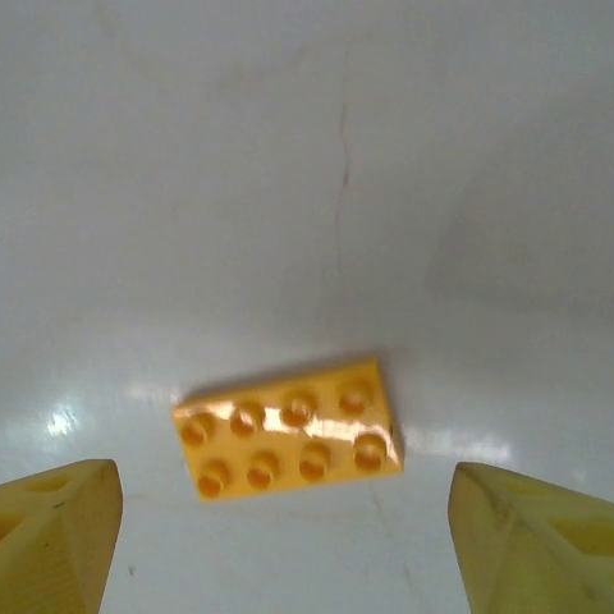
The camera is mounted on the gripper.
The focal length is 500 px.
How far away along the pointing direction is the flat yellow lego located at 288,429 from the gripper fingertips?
4.2 centimeters
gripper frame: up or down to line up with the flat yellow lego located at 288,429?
down
